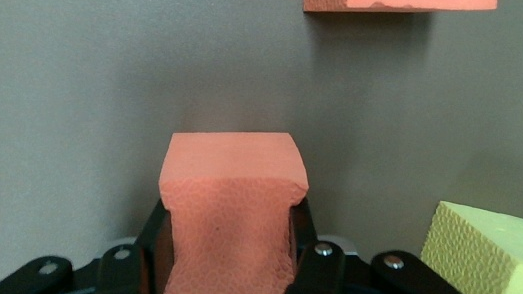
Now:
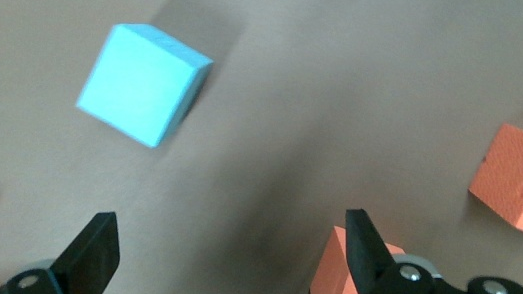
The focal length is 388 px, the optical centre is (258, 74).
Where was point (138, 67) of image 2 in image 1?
out of view
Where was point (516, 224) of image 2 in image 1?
[347, 2]
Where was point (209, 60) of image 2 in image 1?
out of view
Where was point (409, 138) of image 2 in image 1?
out of view
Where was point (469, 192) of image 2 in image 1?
[305, 12]
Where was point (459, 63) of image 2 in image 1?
out of view
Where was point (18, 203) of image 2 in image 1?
out of view
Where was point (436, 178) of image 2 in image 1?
[250, 12]
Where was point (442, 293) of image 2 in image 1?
on the gripper
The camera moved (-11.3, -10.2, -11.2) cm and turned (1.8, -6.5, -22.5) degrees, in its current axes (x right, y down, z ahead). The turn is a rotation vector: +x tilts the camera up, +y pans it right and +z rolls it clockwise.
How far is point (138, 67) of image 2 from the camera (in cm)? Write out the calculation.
Same point in image 1: out of view, so can't triangulate
Depth by eye: about 25.1 cm
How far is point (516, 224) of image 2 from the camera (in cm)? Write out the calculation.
Same point in image 1: (347, 2)
Lens distortion: small
With the camera's turn undone = (347, 2) rotated by (-1.8, 6.5, 22.5) degrees = (413, 61)
Parallax in y = 61 - 224 = -163 px
Pixels from centre = 61 - 74 = -13 px
Depth = (focal length * move down - pixels from centre * move ahead) / parallax = (388 * (-10.2) - (-13) * (-11.2)) / (-163) = (-3957.6 - 145.6) / (-163) = -4103.2 / (-163) = 25.2 cm
